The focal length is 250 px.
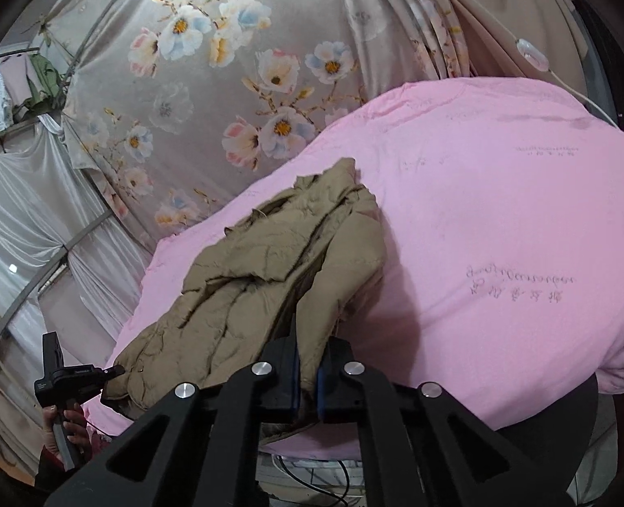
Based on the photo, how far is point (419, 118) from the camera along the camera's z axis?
552mm

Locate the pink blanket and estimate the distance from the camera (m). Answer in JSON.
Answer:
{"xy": [491, 234], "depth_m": 0.196}

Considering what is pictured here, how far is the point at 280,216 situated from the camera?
1.537 feet

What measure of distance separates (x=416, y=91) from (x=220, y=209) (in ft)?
3.11

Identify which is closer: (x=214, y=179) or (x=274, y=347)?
(x=274, y=347)

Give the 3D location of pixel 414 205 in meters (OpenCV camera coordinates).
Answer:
(0.137, -0.064, 0.311)

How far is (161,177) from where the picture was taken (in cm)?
93.8

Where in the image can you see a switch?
(532, 58)

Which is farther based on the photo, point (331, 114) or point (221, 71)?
point (331, 114)

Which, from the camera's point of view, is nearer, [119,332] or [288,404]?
[288,404]

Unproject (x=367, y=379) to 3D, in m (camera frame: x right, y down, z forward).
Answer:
(0.018, 0.040, 0.072)

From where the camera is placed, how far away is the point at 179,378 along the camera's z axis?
24.2 centimetres

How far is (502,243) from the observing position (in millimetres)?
180

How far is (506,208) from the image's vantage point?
0.662 feet

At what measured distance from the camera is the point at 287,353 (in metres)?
0.09

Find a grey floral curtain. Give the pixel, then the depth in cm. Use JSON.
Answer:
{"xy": [211, 92], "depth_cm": 72.7}

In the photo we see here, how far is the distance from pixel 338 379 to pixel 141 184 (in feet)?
4.06

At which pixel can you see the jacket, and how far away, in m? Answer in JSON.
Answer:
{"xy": [268, 290], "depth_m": 0.299}

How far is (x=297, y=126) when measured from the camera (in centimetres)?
87.2

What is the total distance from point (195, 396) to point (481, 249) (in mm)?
238

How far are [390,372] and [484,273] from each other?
0.11m
